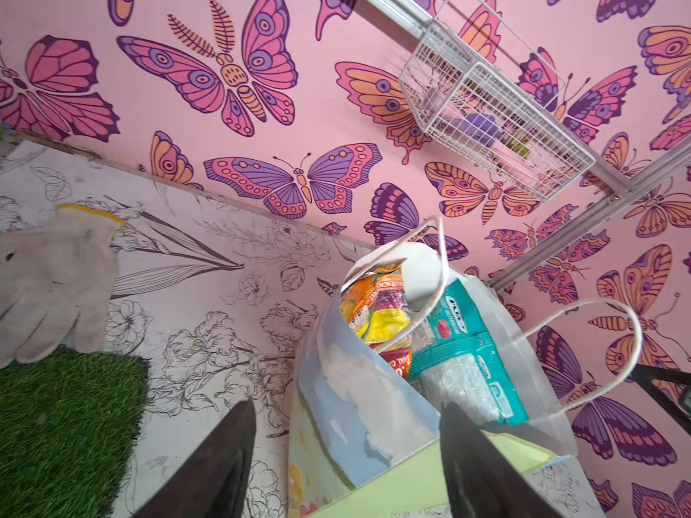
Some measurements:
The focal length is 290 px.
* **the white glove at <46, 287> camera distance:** 0.337 metres.
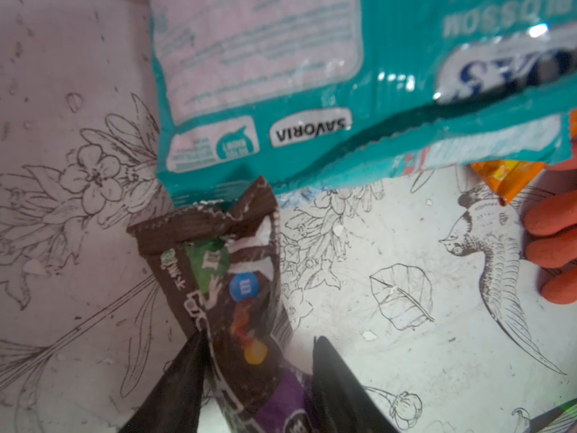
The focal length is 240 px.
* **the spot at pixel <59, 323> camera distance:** 0.080 metres.
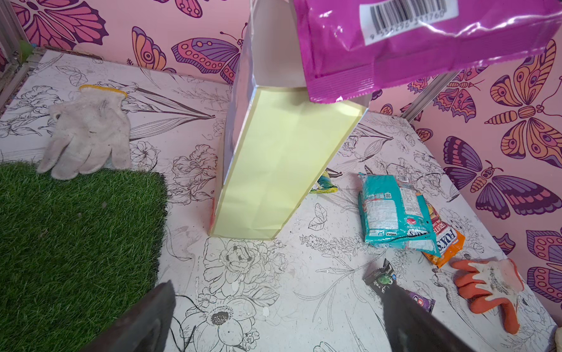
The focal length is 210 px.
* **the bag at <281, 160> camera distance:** 0.215 metres.
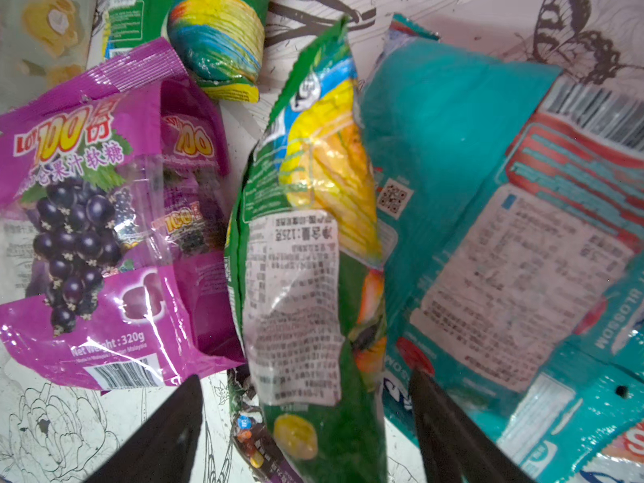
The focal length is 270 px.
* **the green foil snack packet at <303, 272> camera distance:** 0.086 metres.
